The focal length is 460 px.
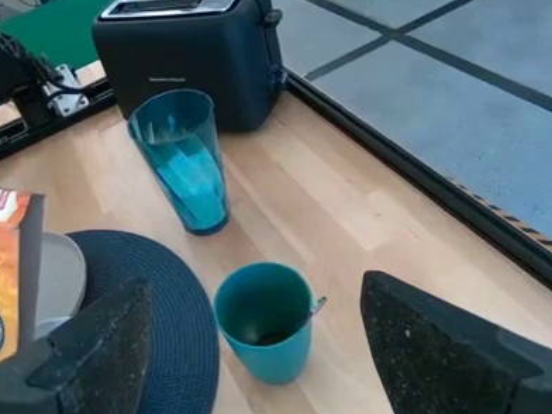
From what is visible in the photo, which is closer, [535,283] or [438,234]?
[535,283]

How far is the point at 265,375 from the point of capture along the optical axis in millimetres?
395

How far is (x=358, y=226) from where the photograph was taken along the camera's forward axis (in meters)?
0.532

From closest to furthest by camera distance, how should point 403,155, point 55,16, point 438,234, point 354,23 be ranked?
point 438,234, point 403,155, point 55,16, point 354,23

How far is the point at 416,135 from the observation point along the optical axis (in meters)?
1.865

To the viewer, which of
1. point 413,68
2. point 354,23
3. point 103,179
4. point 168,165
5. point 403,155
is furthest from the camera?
point 354,23

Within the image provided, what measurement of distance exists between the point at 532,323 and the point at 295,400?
0.721ft

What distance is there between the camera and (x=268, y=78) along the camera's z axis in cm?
64.5

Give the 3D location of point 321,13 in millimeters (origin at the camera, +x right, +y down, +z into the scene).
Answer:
(245, -1089, 2676)

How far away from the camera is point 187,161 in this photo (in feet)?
1.505

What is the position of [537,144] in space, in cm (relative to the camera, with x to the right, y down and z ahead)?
(89.8, -21.6, 175.5)

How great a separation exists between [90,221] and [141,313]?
0.551 metres

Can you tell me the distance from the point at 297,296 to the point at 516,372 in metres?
0.327

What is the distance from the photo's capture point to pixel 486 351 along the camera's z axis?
2.81 inches

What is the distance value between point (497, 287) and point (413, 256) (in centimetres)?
7.9

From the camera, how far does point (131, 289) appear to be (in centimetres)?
9.3

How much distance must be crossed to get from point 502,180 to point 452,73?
663mm

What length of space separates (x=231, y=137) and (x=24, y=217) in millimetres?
405

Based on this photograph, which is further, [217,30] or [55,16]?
[55,16]

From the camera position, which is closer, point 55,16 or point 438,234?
point 438,234

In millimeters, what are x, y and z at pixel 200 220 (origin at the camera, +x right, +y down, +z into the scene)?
(-89, 16, 529)

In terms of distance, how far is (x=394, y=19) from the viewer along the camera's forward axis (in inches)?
98.68

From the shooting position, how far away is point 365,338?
0.442 meters
